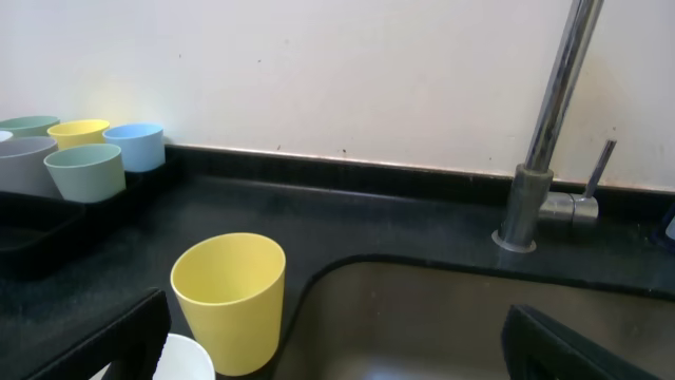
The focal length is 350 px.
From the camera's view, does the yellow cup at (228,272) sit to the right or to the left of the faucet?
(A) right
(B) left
B

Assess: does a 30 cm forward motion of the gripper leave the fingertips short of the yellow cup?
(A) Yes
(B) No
B

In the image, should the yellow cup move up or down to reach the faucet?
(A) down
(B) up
B

